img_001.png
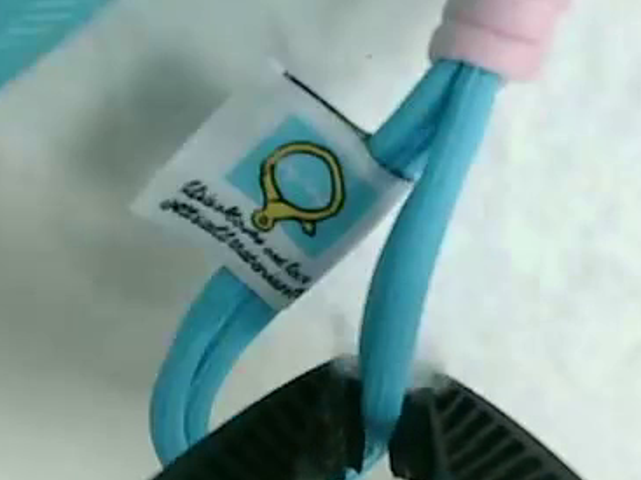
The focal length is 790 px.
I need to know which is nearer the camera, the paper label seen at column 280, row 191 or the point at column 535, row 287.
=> the paper label seen at column 280, row 191
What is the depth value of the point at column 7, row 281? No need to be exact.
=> about 17 centimetres
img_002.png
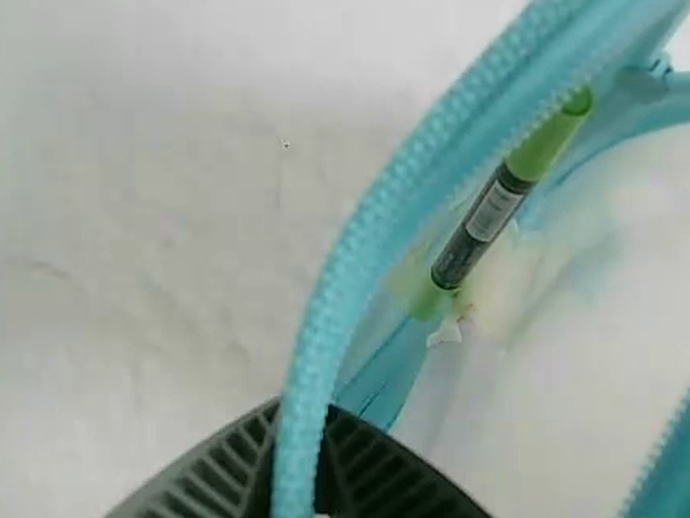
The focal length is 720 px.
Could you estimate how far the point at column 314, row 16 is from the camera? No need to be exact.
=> about 30 centimetres
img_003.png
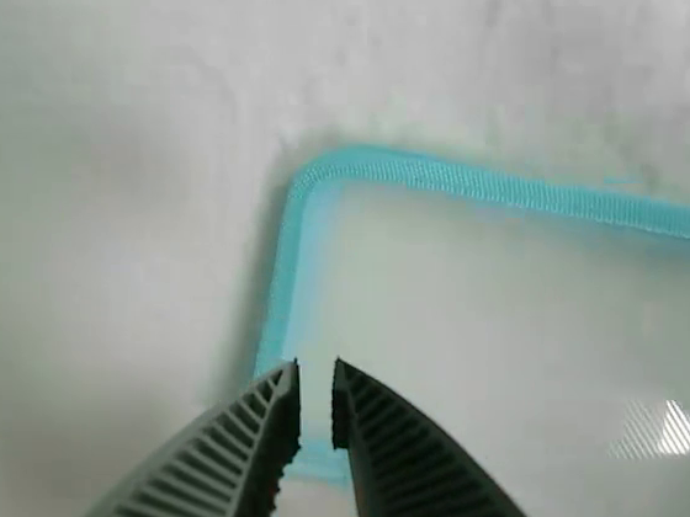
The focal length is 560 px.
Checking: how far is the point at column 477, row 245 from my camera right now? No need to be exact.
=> about 21 centimetres
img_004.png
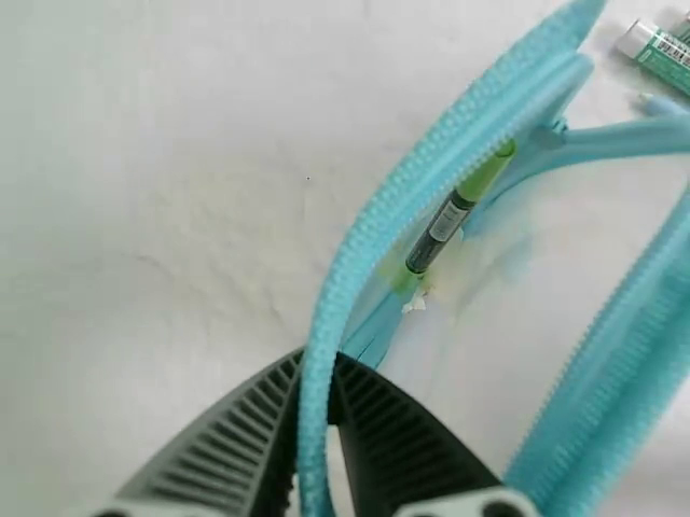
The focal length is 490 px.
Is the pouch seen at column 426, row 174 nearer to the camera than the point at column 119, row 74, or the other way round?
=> the pouch seen at column 426, row 174
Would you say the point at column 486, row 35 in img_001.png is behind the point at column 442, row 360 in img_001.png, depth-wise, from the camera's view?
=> no
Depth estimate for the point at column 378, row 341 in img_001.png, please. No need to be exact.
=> about 12 centimetres
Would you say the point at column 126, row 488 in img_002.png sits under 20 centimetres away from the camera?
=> no
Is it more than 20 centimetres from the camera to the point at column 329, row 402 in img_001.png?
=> no
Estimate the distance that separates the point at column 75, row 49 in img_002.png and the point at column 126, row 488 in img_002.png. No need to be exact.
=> about 18 centimetres
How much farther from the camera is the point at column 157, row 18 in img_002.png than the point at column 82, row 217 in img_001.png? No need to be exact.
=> 15 centimetres
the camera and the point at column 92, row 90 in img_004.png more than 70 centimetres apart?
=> no
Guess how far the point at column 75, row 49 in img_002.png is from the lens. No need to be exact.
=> about 31 centimetres
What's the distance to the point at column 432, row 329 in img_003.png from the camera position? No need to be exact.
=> about 21 centimetres
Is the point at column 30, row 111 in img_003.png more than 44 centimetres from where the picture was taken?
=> no
